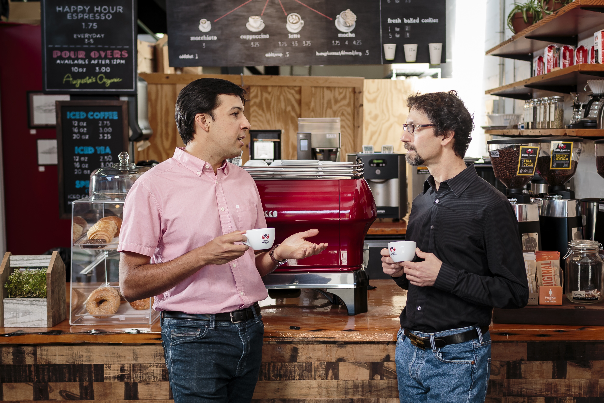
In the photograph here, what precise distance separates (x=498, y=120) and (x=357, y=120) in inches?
70.6

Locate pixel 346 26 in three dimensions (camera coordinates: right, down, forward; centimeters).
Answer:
(30, -116, 405)

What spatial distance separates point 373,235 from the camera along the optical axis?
3545 mm

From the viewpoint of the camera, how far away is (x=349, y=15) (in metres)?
4.04

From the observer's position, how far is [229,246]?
1605mm

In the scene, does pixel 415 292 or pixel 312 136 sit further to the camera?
pixel 312 136

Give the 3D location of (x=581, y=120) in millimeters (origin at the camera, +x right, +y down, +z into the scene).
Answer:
(1288, -373, 2734)

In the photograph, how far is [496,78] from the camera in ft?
16.4

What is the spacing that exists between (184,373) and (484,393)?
831mm

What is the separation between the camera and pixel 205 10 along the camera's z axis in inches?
161

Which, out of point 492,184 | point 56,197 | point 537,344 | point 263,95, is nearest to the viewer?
point 537,344

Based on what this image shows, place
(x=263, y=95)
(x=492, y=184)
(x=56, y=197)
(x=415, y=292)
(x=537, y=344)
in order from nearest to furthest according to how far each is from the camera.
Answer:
(x=415, y=292) → (x=537, y=344) → (x=492, y=184) → (x=263, y=95) → (x=56, y=197)

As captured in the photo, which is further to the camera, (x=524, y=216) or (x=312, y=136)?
(x=312, y=136)

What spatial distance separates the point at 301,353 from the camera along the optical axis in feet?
7.04

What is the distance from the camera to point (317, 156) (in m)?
3.69

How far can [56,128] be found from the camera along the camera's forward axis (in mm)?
5181

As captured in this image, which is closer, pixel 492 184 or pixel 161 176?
pixel 161 176

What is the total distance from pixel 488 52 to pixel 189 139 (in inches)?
100

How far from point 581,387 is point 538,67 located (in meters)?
2.05

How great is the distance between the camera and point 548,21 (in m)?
2.84

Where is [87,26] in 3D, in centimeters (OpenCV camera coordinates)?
(-138, -113, 404)

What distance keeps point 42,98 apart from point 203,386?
5385 mm

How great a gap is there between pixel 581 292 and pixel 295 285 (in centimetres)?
104
